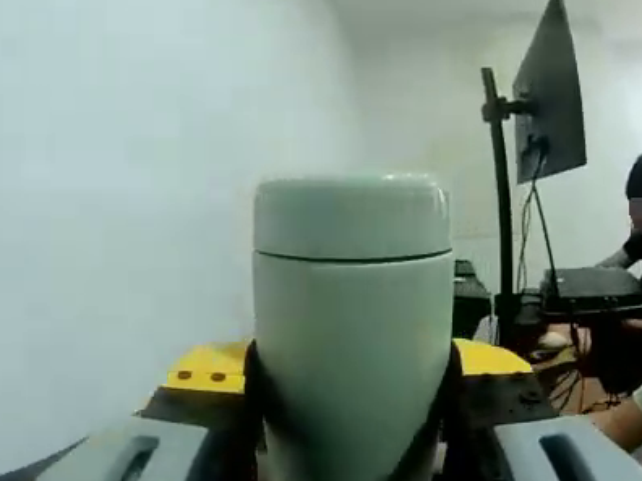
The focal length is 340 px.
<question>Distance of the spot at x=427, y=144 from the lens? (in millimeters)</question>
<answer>2155mm</answer>
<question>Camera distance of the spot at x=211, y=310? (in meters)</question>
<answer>0.779m</answer>
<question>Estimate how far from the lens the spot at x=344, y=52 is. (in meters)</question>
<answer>2.009m</answer>
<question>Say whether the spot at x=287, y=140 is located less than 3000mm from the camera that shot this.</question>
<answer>yep</answer>
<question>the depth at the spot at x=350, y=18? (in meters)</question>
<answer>1.897m</answer>
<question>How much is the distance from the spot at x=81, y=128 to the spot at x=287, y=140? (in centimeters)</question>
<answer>83.3cm</answer>
